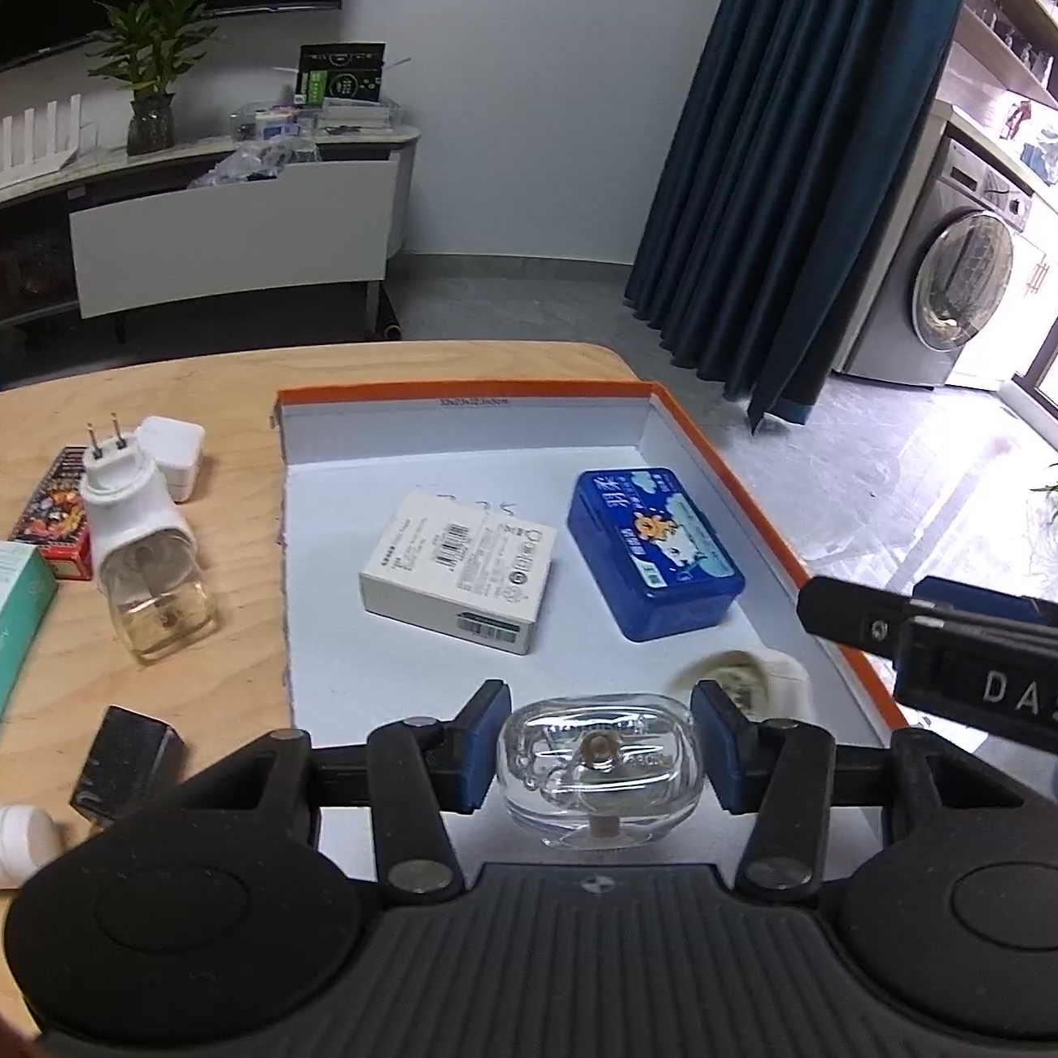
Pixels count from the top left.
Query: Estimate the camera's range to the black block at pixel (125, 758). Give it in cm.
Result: Estimated at 15.9 centimeters.
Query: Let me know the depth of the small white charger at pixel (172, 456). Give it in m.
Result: The small white charger at pixel (172, 456) sits about 0.258 meters away.
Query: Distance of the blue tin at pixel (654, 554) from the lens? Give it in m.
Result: I'd say 0.281 meters.
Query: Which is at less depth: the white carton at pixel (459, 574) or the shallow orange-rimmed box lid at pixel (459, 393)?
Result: It's the white carton.
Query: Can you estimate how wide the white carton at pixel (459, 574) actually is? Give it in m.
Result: Probably around 0.076 meters.
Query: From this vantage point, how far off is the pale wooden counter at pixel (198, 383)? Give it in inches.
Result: Around 13.8 inches.
